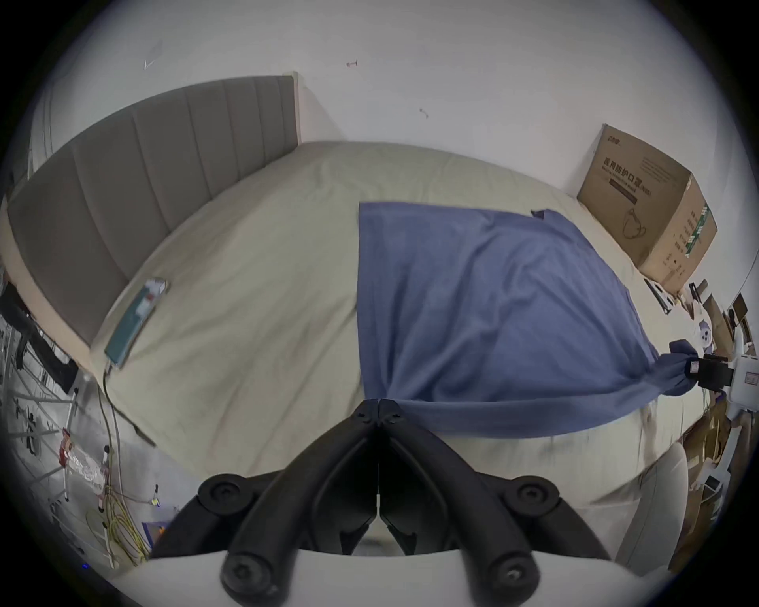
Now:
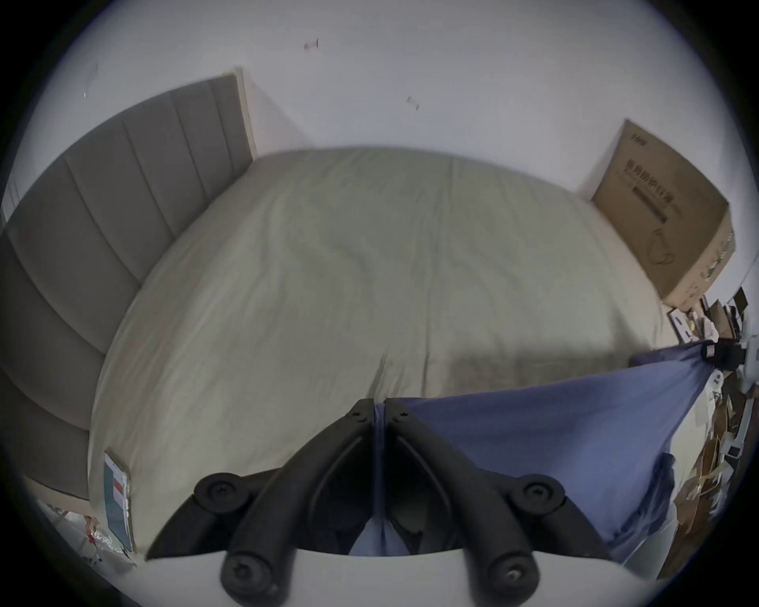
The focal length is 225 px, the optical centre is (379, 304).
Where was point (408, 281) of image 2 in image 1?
[409, 197]
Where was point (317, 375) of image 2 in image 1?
[351, 222]
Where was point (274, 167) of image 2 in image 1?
[317, 149]
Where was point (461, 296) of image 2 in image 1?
[441, 206]
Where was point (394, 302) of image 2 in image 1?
[400, 203]
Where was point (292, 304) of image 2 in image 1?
[337, 199]
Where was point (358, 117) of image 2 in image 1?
[382, 120]
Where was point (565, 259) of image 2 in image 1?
[527, 210]
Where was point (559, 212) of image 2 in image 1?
[534, 192]
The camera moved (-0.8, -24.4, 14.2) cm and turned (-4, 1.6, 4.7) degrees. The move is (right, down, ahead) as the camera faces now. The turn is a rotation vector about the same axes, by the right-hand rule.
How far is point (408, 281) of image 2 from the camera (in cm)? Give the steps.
Same point in image 1: (409, 197)
Lens distortion: too large to triangulate
Depth ≈ 30.5 cm
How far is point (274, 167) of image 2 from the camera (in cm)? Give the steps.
Same point in image 1: (317, 149)
Lens distortion: too large to triangulate
Depth ≈ 56.4 cm
